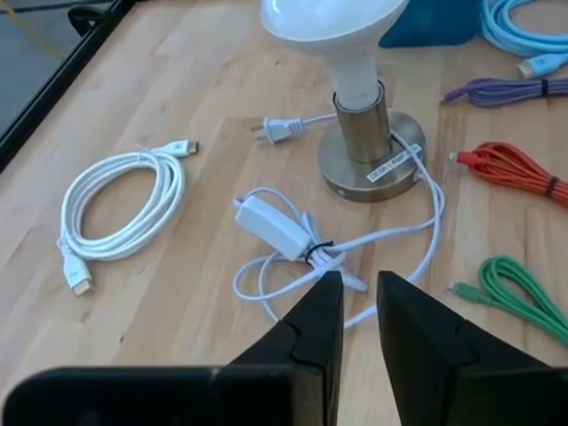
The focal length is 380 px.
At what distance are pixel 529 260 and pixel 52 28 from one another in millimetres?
3591

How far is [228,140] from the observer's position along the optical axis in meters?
0.43

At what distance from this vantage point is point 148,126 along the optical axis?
1.607 ft

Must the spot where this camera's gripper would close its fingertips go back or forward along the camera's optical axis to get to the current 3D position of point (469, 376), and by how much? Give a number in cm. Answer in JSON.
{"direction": "back", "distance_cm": 5.6}

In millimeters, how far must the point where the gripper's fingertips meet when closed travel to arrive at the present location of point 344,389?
180

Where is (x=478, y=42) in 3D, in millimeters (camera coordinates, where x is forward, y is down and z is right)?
(393, -185, 210)

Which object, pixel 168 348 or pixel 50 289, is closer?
pixel 168 348

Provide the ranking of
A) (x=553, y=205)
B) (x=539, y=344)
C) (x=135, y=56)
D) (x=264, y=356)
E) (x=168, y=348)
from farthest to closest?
(x=135, y=56) > (x=168, y=348) > (x=553, y=205) > (x=539, y=344) > (x=264, y=356)

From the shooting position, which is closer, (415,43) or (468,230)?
(468,230)

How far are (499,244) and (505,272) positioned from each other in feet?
0.08

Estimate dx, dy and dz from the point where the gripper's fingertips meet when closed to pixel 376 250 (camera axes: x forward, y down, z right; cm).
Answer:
(19.5, 1.0, 5.4)

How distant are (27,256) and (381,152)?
0.38 m

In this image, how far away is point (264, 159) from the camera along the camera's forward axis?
1.306ft

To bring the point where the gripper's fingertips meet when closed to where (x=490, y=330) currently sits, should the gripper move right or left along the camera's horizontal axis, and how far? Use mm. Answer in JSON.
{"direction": "right", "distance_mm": 119}

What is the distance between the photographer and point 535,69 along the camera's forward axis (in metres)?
0.34

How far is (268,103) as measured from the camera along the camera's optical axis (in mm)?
444

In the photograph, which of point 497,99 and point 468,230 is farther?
point 497,99

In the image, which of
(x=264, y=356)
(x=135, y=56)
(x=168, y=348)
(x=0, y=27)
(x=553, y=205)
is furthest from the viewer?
(x=0, y=27)

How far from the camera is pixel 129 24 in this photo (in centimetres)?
66.3

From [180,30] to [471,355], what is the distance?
0.65 m

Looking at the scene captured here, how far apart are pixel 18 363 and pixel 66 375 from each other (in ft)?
1.30

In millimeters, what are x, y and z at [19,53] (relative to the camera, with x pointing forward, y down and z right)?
(2906, -1130, -1865)

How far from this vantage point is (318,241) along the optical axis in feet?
1.01

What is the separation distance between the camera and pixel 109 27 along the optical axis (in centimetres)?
66.3

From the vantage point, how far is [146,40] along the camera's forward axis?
2.018 feet

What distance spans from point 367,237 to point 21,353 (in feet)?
1.05

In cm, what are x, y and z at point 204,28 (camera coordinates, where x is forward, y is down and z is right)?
(58.2, -27.3, -11.6)
